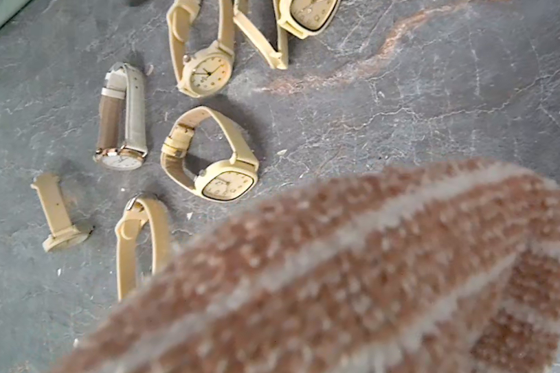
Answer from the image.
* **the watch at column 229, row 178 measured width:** 2 inches.
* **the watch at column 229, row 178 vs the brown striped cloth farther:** The watch.
